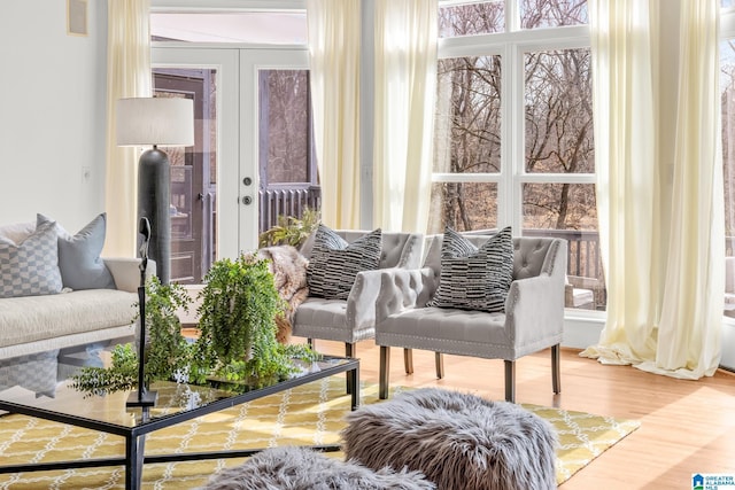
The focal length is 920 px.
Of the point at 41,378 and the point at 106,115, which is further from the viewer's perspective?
the point at 106,115

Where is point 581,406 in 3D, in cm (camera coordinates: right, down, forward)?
(107, 81, 462)

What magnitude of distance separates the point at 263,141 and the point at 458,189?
1567 millimetres

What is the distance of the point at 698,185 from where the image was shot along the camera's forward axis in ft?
17.6

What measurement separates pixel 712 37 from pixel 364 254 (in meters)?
2.35

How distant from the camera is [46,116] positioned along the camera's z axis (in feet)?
21.1

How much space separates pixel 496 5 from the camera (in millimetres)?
6418

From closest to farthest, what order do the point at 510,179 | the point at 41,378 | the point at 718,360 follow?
the point at 41,378, the point at 718,360, the point at 510,179

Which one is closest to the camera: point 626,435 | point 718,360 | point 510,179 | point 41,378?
point 41,378

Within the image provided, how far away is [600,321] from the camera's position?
6.06 m

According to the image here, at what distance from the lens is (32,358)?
3816 mm

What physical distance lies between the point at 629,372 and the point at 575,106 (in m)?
1.84

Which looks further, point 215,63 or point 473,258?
point 215,63

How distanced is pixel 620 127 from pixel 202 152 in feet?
10.2

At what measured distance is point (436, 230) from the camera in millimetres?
6719

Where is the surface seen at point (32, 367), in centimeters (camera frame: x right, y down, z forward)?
(-131, 48, 363)

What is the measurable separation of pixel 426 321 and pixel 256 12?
3451 millimetres

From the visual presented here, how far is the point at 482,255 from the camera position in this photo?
4750 millimetres

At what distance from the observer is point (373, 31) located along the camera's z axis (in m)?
6.73

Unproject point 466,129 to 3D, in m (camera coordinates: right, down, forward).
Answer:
(0.71, -0.83, 6.59)

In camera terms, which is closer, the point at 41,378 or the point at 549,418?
the point at 41,378

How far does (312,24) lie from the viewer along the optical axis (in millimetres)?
6805

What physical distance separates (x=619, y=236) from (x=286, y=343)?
224cm
